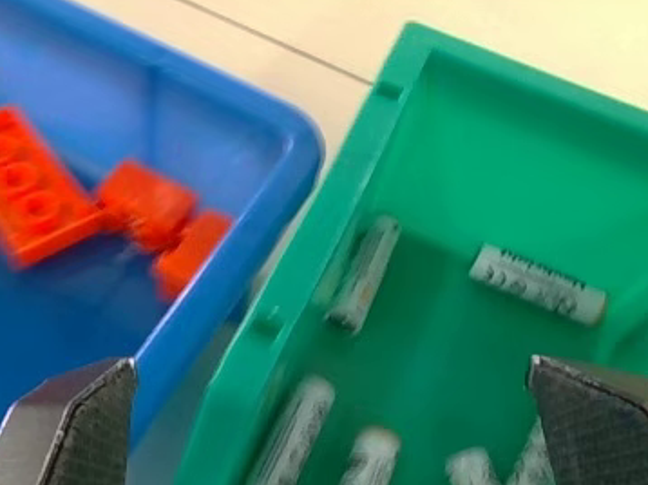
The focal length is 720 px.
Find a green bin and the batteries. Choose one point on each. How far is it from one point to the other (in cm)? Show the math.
Green bin: pixel (458, 125), depth: about 23.4 cm
Batteries: pixel (534, 285), depth: about 25.8 cm
Difference across the image: about 6.2 cm
Depth difference = 25.8 - 23.4 = 2.4 cm
Straight-line distance = sqrt(difference across the image^2 + depth difference^2) = sqrt(6.2^2 + 2.4^2) = 6.6 cm
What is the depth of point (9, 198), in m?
0.243
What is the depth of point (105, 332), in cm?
23.7
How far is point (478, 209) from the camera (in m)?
0.254
